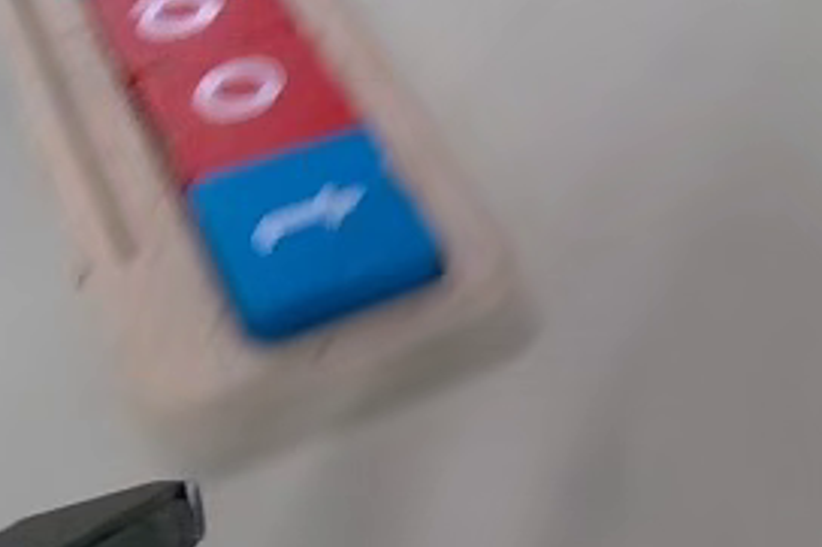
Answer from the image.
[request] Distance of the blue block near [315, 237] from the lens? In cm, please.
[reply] 18.9 centimetres
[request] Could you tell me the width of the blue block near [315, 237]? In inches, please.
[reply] 1.3 inches
